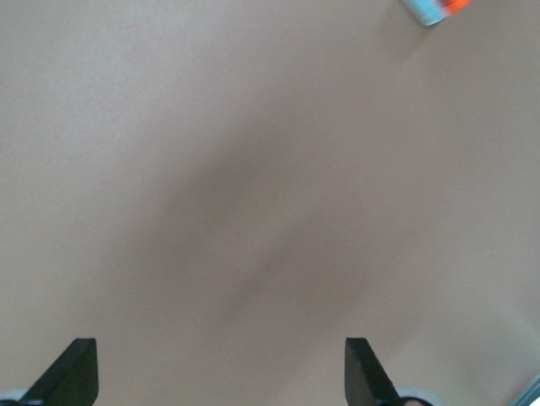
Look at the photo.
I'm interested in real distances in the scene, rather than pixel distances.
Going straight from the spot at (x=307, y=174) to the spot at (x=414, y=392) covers 0.316 meters.
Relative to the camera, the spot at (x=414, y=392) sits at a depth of 0.537 meters.
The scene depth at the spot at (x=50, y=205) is 0.382 meters.
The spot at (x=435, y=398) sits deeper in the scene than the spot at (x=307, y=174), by 0.103 meters.
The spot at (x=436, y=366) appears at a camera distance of 0.536 meters.
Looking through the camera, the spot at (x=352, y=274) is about 0.477 meters away.
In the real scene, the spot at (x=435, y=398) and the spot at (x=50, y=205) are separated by 0.501 meters, point to point.
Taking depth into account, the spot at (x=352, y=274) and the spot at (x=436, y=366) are 0.177 meters apart.
